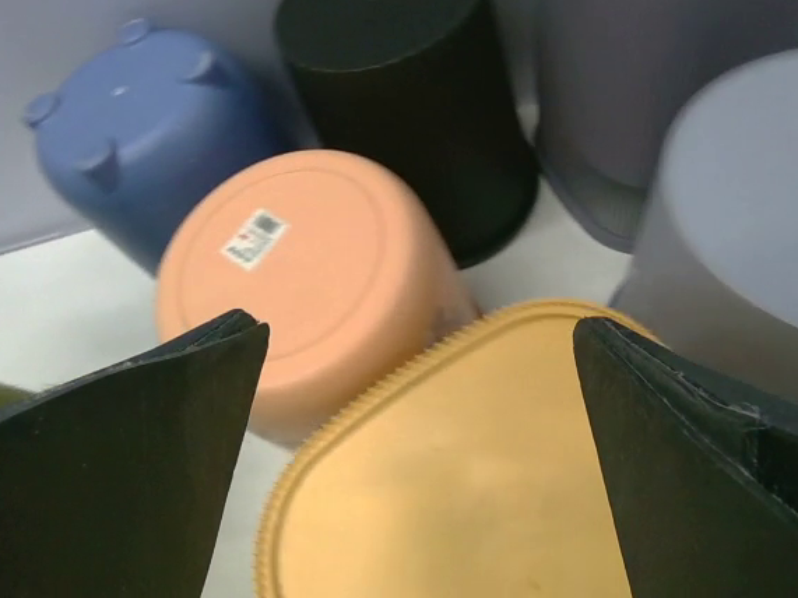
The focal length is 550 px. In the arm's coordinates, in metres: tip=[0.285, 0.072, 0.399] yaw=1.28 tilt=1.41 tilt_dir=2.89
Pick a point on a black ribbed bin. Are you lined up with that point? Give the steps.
Black ribbed bin: at (387, 32)
Going straight down, the gripper lands at: (473, 420)
Error right in the image ≈ -0.058 m
Error up in the image ≈ 0.308 m
Image right, in the arm's axes = (cos(yaw), sin(yaw)) = (cos(1.28), sin(1.28)) = (0.287, 0.958)
Image up, in the arm's axes = (-sin(yaw), cos(yaw)) = (-0.958, 0.287)
Move = error right × image right + error up × image up = -0.058 × (0.287, 0.958) + 0.308 × (-0.958, 0.287) = (-0.312, 0.033) m
Goal = tip + move = (0.285, 0.072) + (-0.312, 0.033) = (-0.027, 0.105) m
Distance to move = √((-0.312)² + 0.033²) = 0.314 m
Lined up (within 0.02 m)? 0.314 ≥ 0.02, so no
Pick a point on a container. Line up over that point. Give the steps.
Container: at (315, 241)
Going straight down, the gripper lands at: (473, 420)
Error right in the image ≈ -0.110 m
Error up in the image ≈ 0.139 m
Image right, in the arm's axes = (cos(yaw), sin(yaw)) = (cos(1.28), sin(1.28)) = (0.287, 0.958)
Image up, in the arm's axes = (-sin(yaw), cos(yaw)) = (-0.958, 0.287)
Move = error right × image right + error up × image up = -0.110 × (0.287, 0.958) + 0.139 × (-0.958, 0.287) = (-0.165, -0.065) m
Goal = tip + move = (0.285, 0.072) + (-0.165, -0.065) = (0.120, 0.007) m
Distance to move = √((-0.165)² + (-0.065)²) = 0.177 m
Lined up already (within 0.02 m)? 0.177 ≥ 0.02, so no
